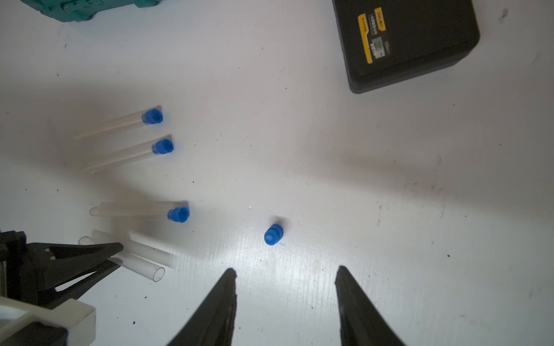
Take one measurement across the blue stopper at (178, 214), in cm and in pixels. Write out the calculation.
Real size ≈ 2.4 cm
Endpoints: (167, 214), (189, 214)
Size in pixels = 189 − 167 = 22 px
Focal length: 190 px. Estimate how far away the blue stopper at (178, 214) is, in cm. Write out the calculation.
Distance from the camera = focal length × real size ÷ size in pixels = 190 × 2.4 ÷ 22 = 20.7 cm
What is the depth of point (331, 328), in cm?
18.8
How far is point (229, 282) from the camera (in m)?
0.08
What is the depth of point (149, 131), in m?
0.25
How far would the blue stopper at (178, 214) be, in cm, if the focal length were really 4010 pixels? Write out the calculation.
Distance from the camera = focal length × real size ÷ size in pixels = 4010 × 2.4 ÷ 22 = 437.5 cm
